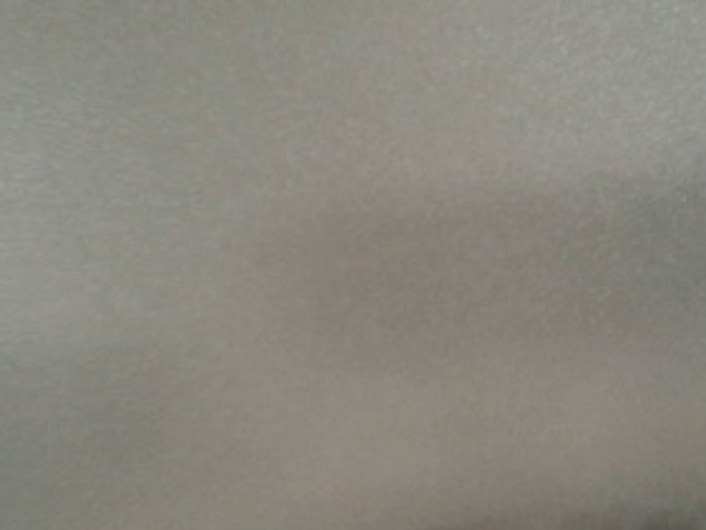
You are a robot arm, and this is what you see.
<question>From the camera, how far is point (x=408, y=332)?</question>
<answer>Maybe 17.1cm.</answer>
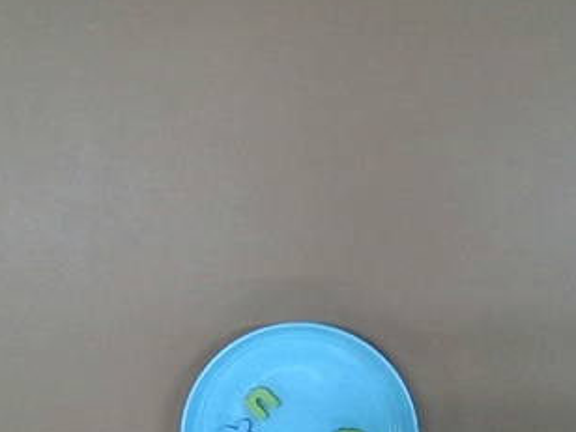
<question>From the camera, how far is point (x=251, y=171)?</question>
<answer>Maybe 63.6cm.</answer>
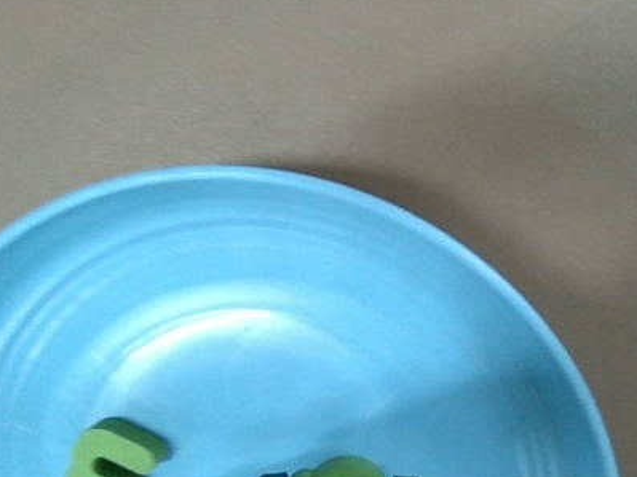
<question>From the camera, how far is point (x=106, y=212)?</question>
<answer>Maybe 15.9cm.</answer>
